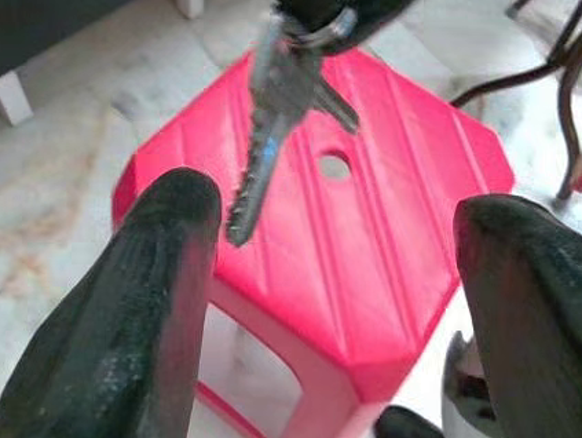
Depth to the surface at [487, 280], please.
89 mm
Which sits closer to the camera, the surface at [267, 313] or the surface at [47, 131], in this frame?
the surface at [267, 313]
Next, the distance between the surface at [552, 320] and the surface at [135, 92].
1022 mm
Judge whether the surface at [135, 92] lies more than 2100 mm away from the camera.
no
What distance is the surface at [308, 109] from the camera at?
113 mm
